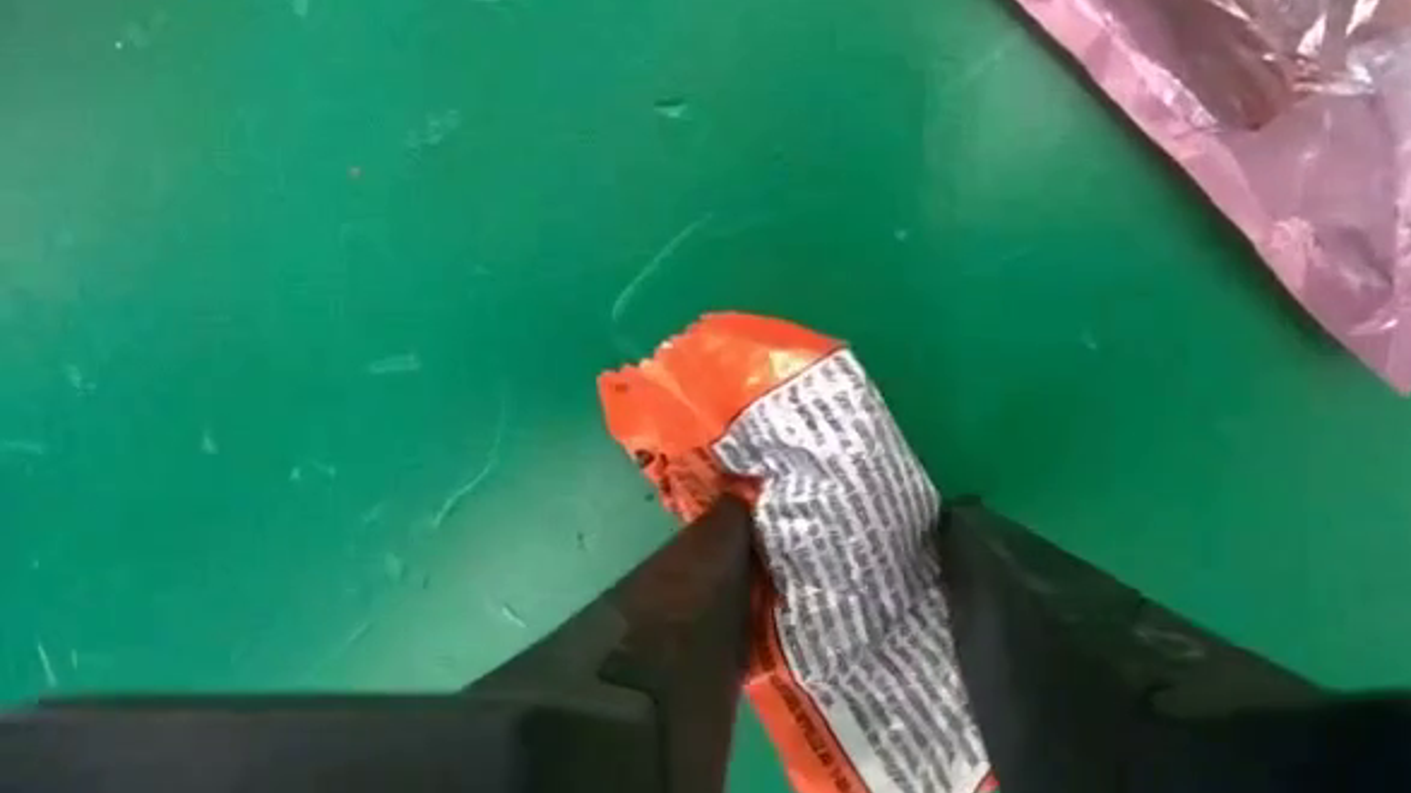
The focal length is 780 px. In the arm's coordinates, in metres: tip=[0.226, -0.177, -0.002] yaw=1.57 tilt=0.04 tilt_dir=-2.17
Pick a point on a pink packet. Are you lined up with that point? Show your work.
Pink packet: pixel (1299, 123)
Going straight down, the gripper lands at: (847, 530)
Error right in the image: about 0.051 m
Error up in the image: about 0.055 m
Image right, in the arm's axes = (cos(yaw), sin(yaw)) = (cos(1.57), sin(1.57)) = (0.001, 1.000)
Image up, in the arm's axes = (-sin(yaw), cos(yaw)) = (-1.000, 0.001)
Move = error right * image right + error up * image up = 0.051 * (0.001, 1.000) + 0.055 * (-1.000, 0.001) = (-0.055, 0.051) m
Goal = tip + move = (0.226, -0.177) + (-0.055, 0.051) = (0.171, -0.126) m
Length of the move = sqrt((-0.055)^2 + 0.051^2) = 0.075 m
Lined up (within 0.02 m)? 0.075 >= 0.02, so no
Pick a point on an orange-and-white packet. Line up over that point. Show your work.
Orange-and-white packet: pixel (818, 532)
Going straight down, the gripper lands at: (847, 530)
Error right in the image: about -0.005 m
Error up in the image: about 0.008 m
Image right, in the arm's axes = (cos(yaw), sin(yaw)) = (cos(1.57), sin(1.57)) = (0.001, 1.000)
Image up, in the arm's axes = (-sin(yaw), cos(yaw)) = (-1.000, 0.001)
Move = error right * image right + error up * image up = -0.005 * (0.001, 1.000) + 0.008 * (-1.000, 0.001) = (-0.008, -0.005) m
Goal = tip + move = (0.226, -0.177) + (-0.008, -0.005) = (0.218, -0.182) m
Length of the move = sqrt((-0.008)^2 + (-0.005)^2) = 0.009 m
Lined up to begin with (within 0.02 m)? 0.009 < 0.02, so yes
